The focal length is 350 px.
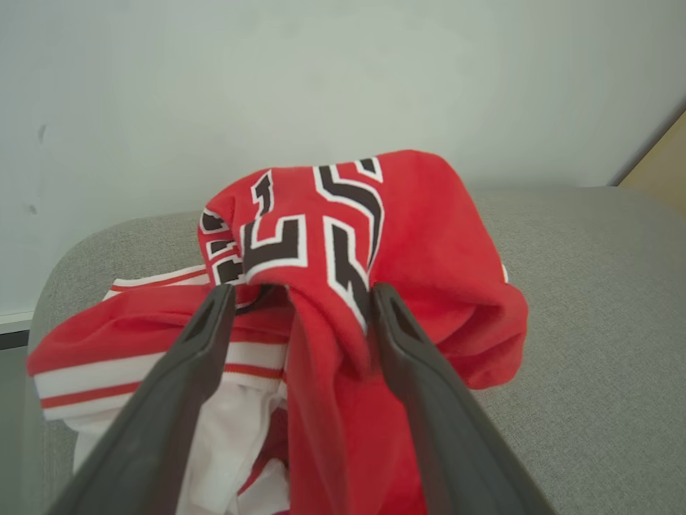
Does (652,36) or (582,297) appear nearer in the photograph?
(582,297)

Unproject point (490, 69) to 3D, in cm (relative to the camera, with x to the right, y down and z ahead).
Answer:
(18.6, -23.5, 46.0)

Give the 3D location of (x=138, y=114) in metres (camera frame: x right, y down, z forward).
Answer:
(-0.203, -0.143, 0.338)

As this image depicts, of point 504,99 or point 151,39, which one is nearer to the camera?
point 151,39

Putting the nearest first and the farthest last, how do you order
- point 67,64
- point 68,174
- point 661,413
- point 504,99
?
1. point 661,413
2. point 67,64
3. point 68,174
4. point 504,99

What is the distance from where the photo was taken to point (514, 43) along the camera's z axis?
1.464ft

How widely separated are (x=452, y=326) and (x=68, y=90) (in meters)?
0.381

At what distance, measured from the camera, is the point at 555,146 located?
60.3cm

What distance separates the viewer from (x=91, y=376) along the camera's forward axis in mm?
92

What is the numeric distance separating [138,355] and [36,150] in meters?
0.355

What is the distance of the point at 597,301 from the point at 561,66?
1.162 ft

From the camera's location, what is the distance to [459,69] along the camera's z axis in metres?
0.444

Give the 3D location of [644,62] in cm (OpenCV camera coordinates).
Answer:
(44.4, -28.7, 53.5)

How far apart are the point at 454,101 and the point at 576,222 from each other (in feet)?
0.705

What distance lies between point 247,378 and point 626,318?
1.134 feet

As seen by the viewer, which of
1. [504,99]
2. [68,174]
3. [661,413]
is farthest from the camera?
[504,99]

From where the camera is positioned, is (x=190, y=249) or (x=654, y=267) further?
(x=654, y=267)

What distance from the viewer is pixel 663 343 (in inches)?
11.64

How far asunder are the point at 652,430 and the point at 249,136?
44.0 cm

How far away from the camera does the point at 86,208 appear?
0.377m

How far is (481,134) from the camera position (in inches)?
20.94

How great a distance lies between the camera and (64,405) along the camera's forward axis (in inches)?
3.56

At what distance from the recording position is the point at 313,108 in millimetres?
409
